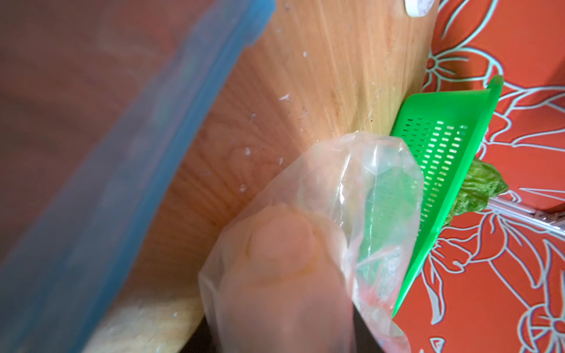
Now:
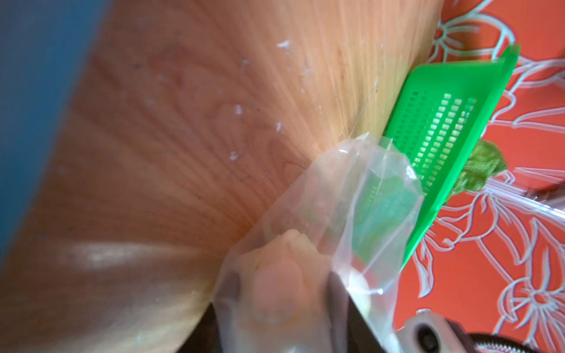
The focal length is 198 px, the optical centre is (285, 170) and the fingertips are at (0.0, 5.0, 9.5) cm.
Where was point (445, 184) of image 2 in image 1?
[443, 206]
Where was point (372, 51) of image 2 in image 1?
[364, 89]
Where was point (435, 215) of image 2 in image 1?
[437, 237]
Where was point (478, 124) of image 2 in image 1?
[470, 147]
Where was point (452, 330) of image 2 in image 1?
out of view
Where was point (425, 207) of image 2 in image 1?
[425, 229]
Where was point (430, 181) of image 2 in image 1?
[430, 203]
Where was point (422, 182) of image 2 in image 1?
[421, 204]
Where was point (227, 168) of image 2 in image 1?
[237, 198]
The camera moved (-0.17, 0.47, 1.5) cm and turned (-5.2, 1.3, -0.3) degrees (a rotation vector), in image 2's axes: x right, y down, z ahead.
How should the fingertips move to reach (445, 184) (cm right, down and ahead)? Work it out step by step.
Match in image 1: (443, 206)
Lens distortion: small
Corrected for the turn = (443, 206) rotated by (5.2, -1.3, 0.3) degrees = (434, 188)
Parallax in x = 434 − 445 = -11 px
Pixels from centre = 434 − 285 = 149 px
Depth = (focal length × move right − pixels from centre × move ahead) / parallax = (198 × (-0.17) − 149 × 1.5) / (-11) = (-33.66 − 223.5) / (-11) = -257.16 / (-11) = 23.4 cm
Right of the camera ≈ 18.8 cm
Down from the camera ≈ 1.5 cm
Offset = (right, down, depth) − fingertips = (18.8, 1.5, 23.4) − (0.0, 5.0, 9.5) = (18.8, -3.5, 13.9) cm
Between the fingers? no
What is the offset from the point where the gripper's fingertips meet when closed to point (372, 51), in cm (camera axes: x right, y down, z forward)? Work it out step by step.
Match in image 1: (364, 89)
Lens distortion: small
Corrected for the turn = (364, 89) rotated by (5.2, -1.3, 0.3) degrees = (363, 68)
Parallax in y = 68 − 51 = 17 px
Pixels from centre = 68 − 170 = -102 px
Depth = (focal length × move down − pixels from centre × move ahead) / parallax = (198 × 0.47 − (-102) × 1.5) / 17 = (93.06 − (-153)) / 17 = 246.06 / 17 = 14.5 cm
Right of the camera ≈ 6.3 cm
Down from the camera ≈ -8.1 cm
Offset = (right, down, depth) − fingertips = (6.3, -8.1, 14.5) − (0.0, 5.0, 9.5) = (6.3, -13.1, 5.0) cm
Between the fingers? no
